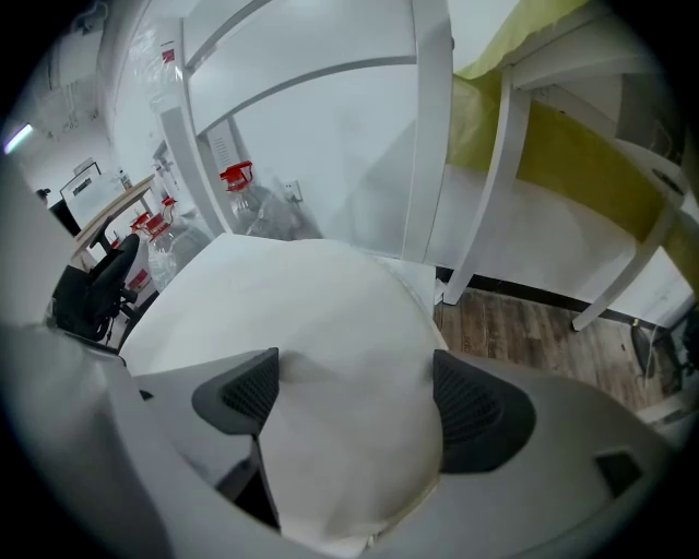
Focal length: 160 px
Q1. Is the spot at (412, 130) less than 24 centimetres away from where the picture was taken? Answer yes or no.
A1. No

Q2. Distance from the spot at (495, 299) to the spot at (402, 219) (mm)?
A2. Roughly 663 millimetres

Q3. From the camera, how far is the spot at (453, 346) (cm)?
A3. Roughly 61.4 centimetres

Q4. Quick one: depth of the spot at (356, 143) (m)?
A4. Roughly 0.448 metres

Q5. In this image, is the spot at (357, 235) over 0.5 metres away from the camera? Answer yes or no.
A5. Yes

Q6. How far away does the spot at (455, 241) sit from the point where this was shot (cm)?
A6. Roughly 59.0 centimetres

